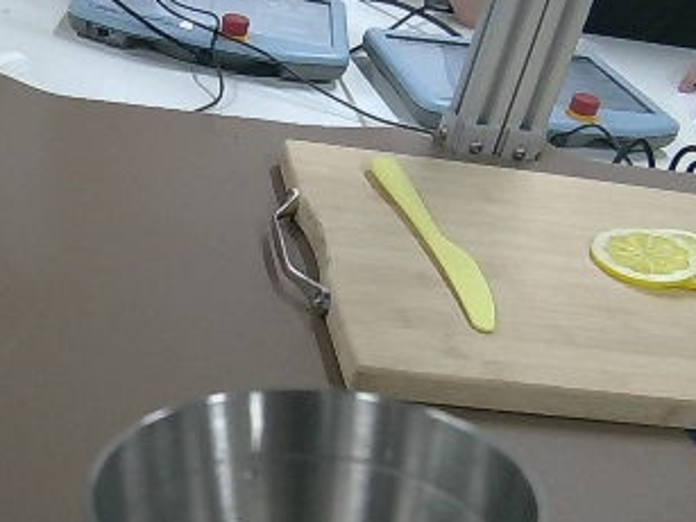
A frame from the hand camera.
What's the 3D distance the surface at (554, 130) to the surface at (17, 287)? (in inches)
27.6 in

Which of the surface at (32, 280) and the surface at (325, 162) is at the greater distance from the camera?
the surface at (325, 162)

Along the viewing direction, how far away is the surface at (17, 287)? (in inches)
19.2 in

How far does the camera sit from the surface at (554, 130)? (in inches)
42.2 in

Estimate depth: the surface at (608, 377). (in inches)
20.3 in

